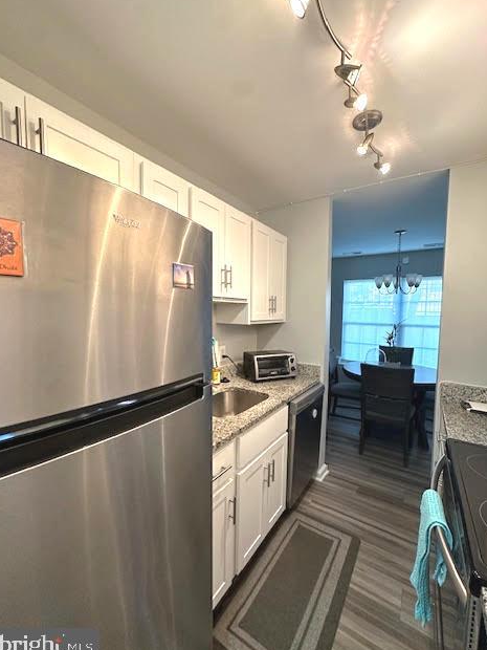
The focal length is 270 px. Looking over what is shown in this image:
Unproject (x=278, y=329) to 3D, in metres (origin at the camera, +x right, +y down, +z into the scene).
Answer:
(0.34, 0.05, 2.67)

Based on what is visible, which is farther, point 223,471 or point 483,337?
point 483,337

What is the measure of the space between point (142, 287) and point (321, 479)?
248 cm

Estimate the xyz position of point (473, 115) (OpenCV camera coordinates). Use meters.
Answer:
(1.17, -1.06, 1.39)

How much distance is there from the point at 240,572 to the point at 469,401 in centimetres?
182

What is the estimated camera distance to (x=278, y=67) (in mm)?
1122

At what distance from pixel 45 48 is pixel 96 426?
144 centimetres

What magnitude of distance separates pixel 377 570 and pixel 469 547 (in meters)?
1.28

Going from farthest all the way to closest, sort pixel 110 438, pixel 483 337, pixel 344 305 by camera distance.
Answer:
pixel 344 305
pixel 483 337
pixel 110 438

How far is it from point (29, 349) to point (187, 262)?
0.49m

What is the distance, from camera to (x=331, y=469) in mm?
2613

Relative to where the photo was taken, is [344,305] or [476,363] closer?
[476,363]

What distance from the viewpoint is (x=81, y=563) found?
1.95 feet

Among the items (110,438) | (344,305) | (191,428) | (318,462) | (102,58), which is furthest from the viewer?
(344,305)

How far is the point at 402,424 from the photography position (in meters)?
2.69

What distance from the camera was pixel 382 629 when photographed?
49.6 inches

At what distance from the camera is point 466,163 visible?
184 centimetres

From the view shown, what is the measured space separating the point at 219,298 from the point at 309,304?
101 cm

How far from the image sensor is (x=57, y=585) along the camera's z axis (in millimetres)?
555

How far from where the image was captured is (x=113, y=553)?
66 centimetres

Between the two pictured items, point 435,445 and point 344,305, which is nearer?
point 435,445

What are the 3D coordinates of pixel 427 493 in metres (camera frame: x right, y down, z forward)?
(0.59, 0.54, 0.87)

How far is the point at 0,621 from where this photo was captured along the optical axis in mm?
485
